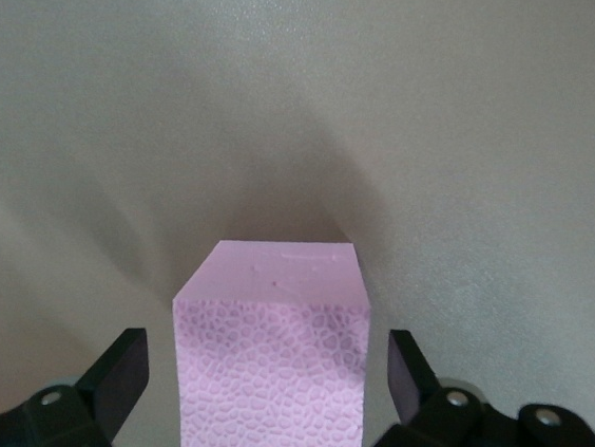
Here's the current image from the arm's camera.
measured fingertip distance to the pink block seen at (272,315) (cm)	5.0
